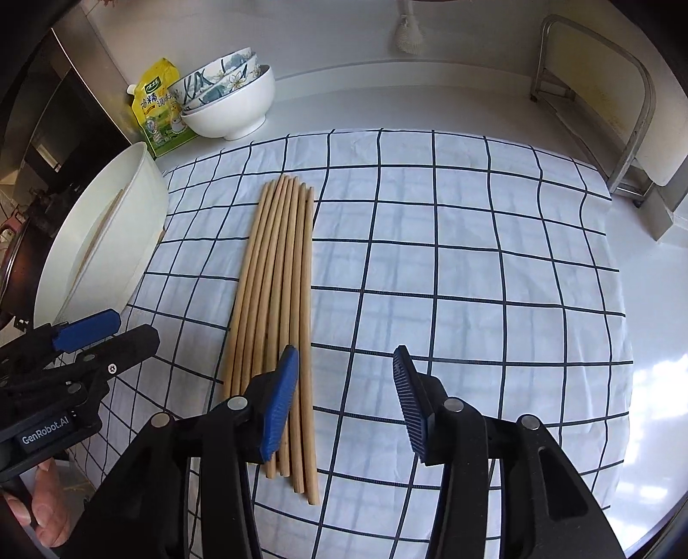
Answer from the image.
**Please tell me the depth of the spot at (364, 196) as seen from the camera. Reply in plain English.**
The camera is 204 millimetres from the spot at (364, 196).

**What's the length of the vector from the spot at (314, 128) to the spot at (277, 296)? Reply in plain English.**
Best guess: 220 millimetres.

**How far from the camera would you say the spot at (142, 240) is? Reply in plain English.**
Looks like 202 millimetres.

